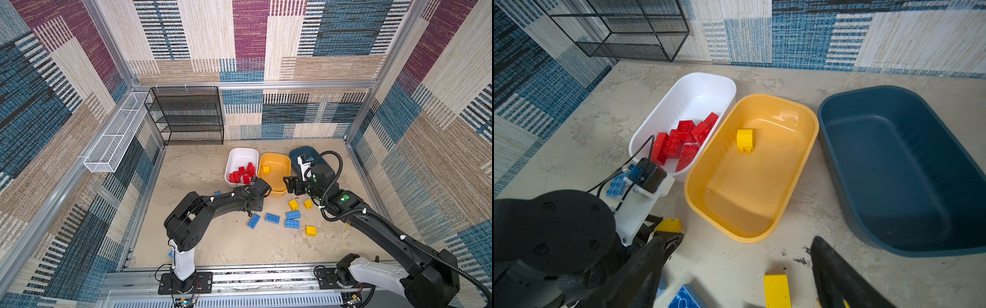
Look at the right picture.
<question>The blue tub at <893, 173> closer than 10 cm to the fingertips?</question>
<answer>Nope</answer>
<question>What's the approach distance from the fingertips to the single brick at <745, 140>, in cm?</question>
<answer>Roughly 26.0 cm ahead of the tips.</answer>
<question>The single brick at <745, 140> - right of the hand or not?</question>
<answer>Yep</answer>
